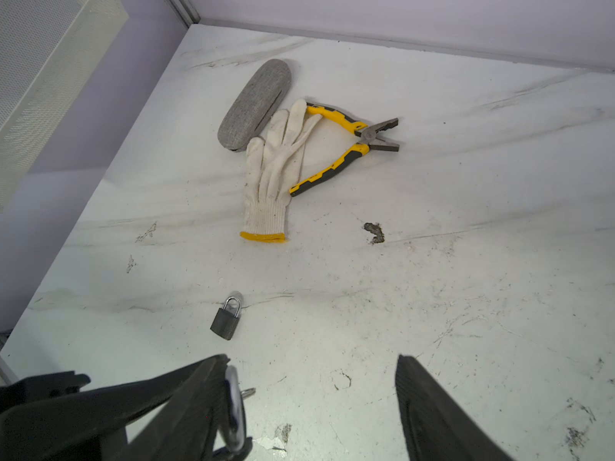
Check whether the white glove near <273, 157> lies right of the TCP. No.
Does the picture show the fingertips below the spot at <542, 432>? No.
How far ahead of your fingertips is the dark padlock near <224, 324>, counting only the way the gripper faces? 190 millimetres.
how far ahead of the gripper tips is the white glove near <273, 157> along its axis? 325 millimetres.
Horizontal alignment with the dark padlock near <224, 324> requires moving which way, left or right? Left.
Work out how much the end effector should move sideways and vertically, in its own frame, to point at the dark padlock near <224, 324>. Left: 105 millimetres / down: 179 millimetres.
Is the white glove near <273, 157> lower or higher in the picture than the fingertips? Higher.
